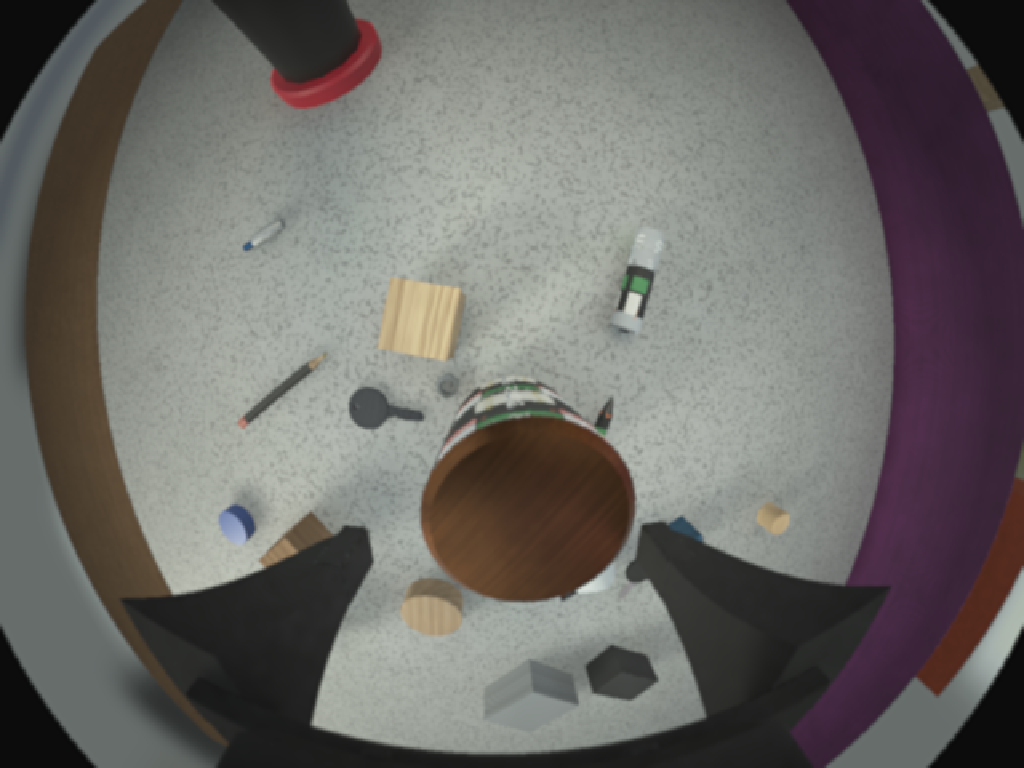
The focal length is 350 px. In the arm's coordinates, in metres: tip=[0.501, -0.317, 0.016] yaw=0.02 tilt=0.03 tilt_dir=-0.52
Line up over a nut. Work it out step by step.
Nut: at (439, 386)
Going straight down, the gripper lands at: (504, 547)
Gap right in the image: about -0.034 m
Gap up in the image: about 0.038 m
Image right, in the arm's axes = (cos(yaw), sin(yaw)) = (cos(0.02), sin(0.02)) = (1.000, 0.020)
Image up, in the arm's axes = (-sin(yaw), cos(yaw)) = (-0.020, 1.000)
Move = gap right * image right + gap up * image up = -0.034 * (1.000, 0.020) + 0.038 * (-0.020, 1.000) = (-0.035, 0.037) m
Target = tip + move = (0.501, -0.317) + (-0.035, 0.037) = (0.466, -0.280) m
Length of the move = sqrt((-0.035)^2 + 0.037^2) = 0.051 m
Lined up already (within 0.02 m)? 0.051 >= 0.02, so no
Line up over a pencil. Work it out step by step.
Pencil: at (280, 391)
Going straight down, the gripper lands at: (504, 547)
Gap right in the image: about -0.143 m
Gap up in the image: about 0.036 m
Image right, in the arm's axes = (cos(yaw), sin(yaw)) = (cos(0.02), sin(0.02)) = (1.000, 0.020)
Image up, in the arm's axes = (-sin(yaw), cos(yaw)) = (-0.020, 1.000)
Move = gap right * image right + gap up * image up = -0.143 * (1.000, 0.020) + 0.036 * (-0.020, 1.000) = (-0.144, 0.033) m
Target = tip + move = (0.501, -0.317) + (-0.144, 0.033) = (0.357, -0.284) m
Length of the move = sqrt((-0.144)^2 + 0.033^2) = 0.148 m
Lined up already (within 0.02 m)? 0.148 >= 0.02, so no
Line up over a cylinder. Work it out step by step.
Cylinder: at (432, 607)
Going straight down, the gripper lands at: (504, 547)
Gap right in the image: about -0.048 m
Gap up in the image: about -0.116 m
Image right, in the arm's axes = (cos(yaw), sin(yaw)) = (cos(0.02), sin(0.02)) = (1.000, 0.020)
Image up, in the arm's axes = (-sin(yaw), cos(yaw)) = (-0.020, 1.000)
Move = gap right * image right + gap up * image up = -0.048 * (1.000, 0.020) + (-0.116) * (-0.020, 1.000) = (-0.046, -0.117) m
Target = tip + move = (0.501, -0.317) + (-0.046, -0.117) = (0.455, -0.434) m
Length of the move = sqrt((-0.046)^2 + (-0.117)^2) = 0.126 m
Lined up already (within 0.02 m)? 0.126 >= 0.02, so no
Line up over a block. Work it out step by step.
Block: at (421, 319)
Going straight down, the gripper lands at: (504, 547)
Gap right in the image: about -0.037 m
Gap up in the image: about 0.076 m
Image right, in the arm's axes = (cos(yaw), sin(yaw)) = (cos(0.02), sin(0.02)) = (1.000, 0.020)
Image up, in the arm's axes = (-sin(yaw), cos(yaw)) = (-0.020, 1.000)
Move = gap right * image right + gap up * image up = -0.037 * (1.000, 0.020) + 0.076 * (-0.020, 1.000) = (-0.039, 0.075) m
Target = tip + move = (0.501, -0.317) + (-0.039, 0.075) = (0.462, -0.242) m
Length of the move = sqrt((-0.039)^2 + 0.075^2) = 0.085 m
Lined up already (within 0.02 m)? 0.085 >= 0.02, so no
